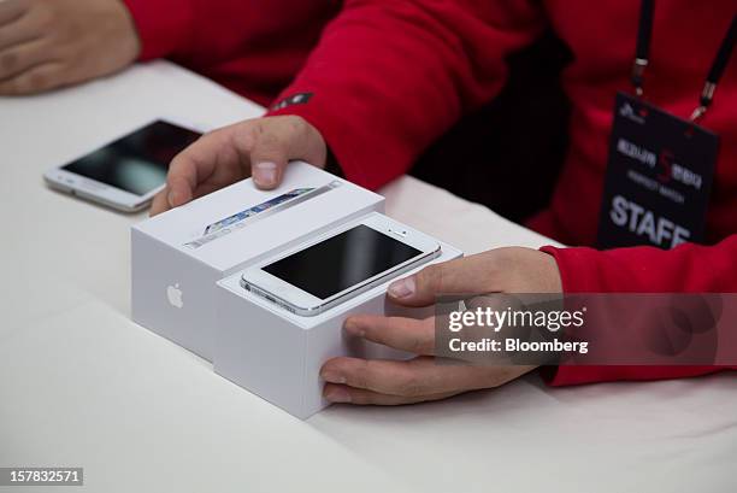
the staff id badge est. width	0.08m
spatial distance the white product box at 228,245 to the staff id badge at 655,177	0.40m
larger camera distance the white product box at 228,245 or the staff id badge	The staff id badge
